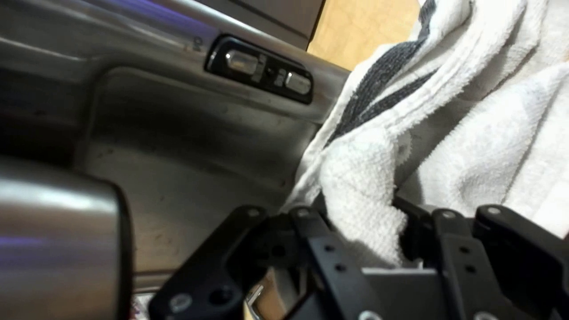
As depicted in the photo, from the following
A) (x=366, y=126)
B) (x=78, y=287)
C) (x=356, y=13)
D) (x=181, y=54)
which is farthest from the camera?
(x=356, y=13)

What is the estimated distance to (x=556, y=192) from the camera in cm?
15.5

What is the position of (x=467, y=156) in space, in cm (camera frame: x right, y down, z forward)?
(8.8, -0.2, 15.9)

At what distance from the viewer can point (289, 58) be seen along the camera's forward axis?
0.489 feet

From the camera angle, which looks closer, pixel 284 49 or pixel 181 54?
pixel 181 54

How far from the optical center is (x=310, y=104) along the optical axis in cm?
16.0

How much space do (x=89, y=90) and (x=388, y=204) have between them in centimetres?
11.9

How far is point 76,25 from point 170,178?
6.8cm

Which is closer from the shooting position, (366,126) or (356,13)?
(366,126)

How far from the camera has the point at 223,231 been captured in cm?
11.2

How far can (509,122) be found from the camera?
6.05 inches

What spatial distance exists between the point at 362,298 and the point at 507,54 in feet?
0.487

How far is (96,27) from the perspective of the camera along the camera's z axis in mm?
107

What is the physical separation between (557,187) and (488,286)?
111 mm

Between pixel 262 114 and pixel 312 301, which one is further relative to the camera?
pixel 262 114

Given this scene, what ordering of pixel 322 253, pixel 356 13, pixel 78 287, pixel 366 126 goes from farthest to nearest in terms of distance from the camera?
pixel 356 13 → pixel 366 126 → pixel 322 253 → pixel 78 287

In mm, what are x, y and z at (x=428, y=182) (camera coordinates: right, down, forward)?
(74, 11, 172)

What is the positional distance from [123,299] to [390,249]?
0.301 feet

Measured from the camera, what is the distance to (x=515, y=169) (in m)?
0.158

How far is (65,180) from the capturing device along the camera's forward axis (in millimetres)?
81

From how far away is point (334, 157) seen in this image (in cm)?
13.5

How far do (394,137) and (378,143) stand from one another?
1.1 cm

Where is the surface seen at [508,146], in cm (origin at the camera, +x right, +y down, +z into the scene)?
(10.4, -0.7, 15.4)
